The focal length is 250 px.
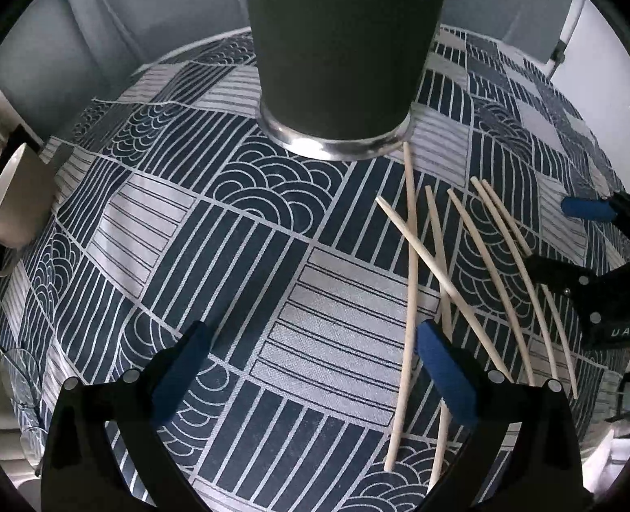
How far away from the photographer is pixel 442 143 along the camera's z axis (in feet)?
0.51

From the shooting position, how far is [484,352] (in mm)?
110

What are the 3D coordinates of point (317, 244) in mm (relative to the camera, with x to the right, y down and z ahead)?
(1, -6, 130)

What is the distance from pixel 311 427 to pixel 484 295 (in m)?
0.12

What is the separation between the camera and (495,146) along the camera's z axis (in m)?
0.16

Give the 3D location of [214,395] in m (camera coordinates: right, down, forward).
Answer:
(-0.050, 0.070, 0.104)

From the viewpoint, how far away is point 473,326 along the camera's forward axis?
0.363 feet

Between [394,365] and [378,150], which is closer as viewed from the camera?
[394,365]

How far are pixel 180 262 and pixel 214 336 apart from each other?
0.05 m

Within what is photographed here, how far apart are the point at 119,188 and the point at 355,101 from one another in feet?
0.58

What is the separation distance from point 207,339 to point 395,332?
0.09 m

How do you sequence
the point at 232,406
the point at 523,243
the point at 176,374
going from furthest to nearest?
the point at 523,243
the point at 232,406
the point at 176,374

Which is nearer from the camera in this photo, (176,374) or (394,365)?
(176,374)

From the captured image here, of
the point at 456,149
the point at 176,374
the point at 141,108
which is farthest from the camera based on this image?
the point at 141,108

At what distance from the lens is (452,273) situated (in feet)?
0.41

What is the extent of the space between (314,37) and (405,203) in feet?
0.34

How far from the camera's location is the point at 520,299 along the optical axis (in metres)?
0.12

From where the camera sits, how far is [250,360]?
0.11 metres

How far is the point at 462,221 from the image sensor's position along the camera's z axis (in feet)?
0.44

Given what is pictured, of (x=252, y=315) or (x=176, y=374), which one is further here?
(x=252, y=315)

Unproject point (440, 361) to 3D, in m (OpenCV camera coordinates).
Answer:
(0.050, 0.042, 0.085)

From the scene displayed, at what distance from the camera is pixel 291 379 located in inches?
4.25

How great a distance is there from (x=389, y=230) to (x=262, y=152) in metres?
0.09
